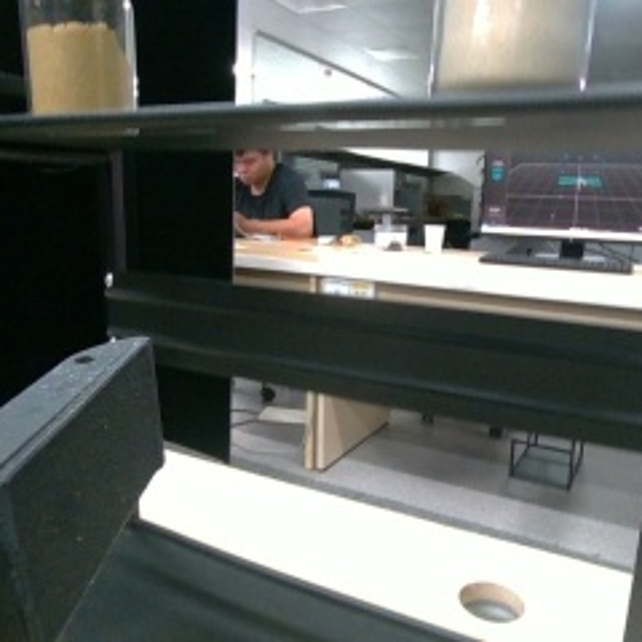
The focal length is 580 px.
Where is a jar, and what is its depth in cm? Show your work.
Pixel: (78, 52)
Edge pixels: (25, 57), (135, 57)
Size in the image = 135 - 25 = 110 px
True size ≈ 5.6 cm
Distance = focal length * true size / size in the image = 580 * 5.6 / 110 = 29.5 cm
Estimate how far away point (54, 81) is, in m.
0.306
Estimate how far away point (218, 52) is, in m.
1.375
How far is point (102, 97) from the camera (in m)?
0.311
